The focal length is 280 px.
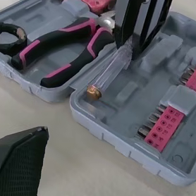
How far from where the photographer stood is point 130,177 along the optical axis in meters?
0.207

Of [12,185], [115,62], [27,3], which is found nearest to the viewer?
[12,185]

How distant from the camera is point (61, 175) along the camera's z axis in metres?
0.205

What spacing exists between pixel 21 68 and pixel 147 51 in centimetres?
12.6

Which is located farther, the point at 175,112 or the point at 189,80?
the point at 189,80

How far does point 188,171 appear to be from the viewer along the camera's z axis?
201 mm

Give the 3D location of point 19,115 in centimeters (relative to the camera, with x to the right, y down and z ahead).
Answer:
(-6.5, 1.5, 23.8)

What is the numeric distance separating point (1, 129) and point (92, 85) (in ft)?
0.267

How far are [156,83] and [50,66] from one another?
0.333 ft

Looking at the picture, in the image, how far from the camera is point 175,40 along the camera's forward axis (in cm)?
29.9

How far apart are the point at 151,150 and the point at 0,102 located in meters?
0.136

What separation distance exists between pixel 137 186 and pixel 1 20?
212mm

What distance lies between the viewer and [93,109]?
222 millimetres

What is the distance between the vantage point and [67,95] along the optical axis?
0.247 meters

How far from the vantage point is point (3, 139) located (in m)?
0.081

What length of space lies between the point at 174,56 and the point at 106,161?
14.0 cm

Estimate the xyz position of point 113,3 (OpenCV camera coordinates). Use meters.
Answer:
(0.020, -0.116, 0.345)

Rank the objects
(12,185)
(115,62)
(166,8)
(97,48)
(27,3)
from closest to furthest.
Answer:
1. (12,185)
2. (166,8)
3. (115,62)
4. (97,48)
5. (27,3)

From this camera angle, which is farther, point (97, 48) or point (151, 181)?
point (97, 48)

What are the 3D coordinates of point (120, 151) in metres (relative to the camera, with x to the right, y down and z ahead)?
(0.018, 0.042, 0.213)

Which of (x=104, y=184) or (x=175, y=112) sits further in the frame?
(x=175, y=112)

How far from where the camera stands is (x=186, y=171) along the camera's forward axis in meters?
0.202

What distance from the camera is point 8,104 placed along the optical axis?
0.245 meters
